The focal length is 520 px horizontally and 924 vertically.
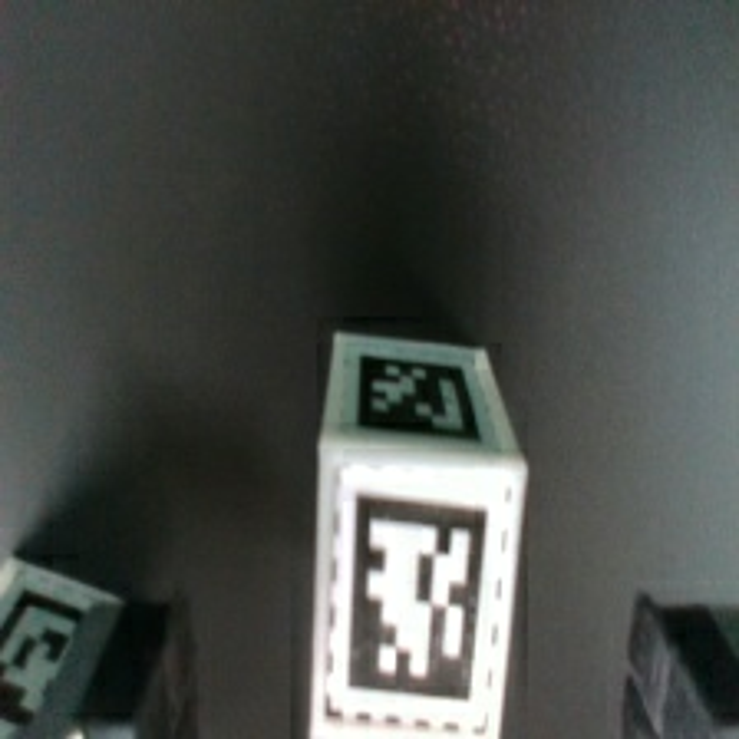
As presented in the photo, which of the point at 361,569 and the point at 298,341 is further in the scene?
the point at 298,341

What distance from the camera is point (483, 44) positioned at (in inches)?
3.75

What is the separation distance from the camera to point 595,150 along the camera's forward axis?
0.099m

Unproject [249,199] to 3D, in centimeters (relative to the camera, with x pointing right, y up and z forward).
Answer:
(-2.4, 1.8, 10.0)

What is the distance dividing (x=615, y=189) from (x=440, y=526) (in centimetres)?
5.3

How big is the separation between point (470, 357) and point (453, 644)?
0.033 m

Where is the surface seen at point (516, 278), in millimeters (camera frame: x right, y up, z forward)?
(28, 9, 103)

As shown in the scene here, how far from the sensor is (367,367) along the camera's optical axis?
9.6 cm

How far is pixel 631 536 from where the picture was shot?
114 mm

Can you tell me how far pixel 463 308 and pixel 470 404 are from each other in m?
0.018

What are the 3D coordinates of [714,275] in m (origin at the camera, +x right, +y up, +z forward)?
(0.067, 0.010, 0.103)

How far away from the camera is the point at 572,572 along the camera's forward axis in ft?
0.378

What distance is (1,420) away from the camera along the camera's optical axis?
0.353 feet

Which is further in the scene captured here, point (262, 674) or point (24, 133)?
point (262, 674)

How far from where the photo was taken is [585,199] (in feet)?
0.330

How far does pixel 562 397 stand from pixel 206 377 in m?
0.073

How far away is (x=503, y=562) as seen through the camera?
80 millimetres

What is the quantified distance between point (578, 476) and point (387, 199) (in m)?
0.053

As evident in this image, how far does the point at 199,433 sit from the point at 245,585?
2.2 centimetres

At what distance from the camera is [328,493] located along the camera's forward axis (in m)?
0.078
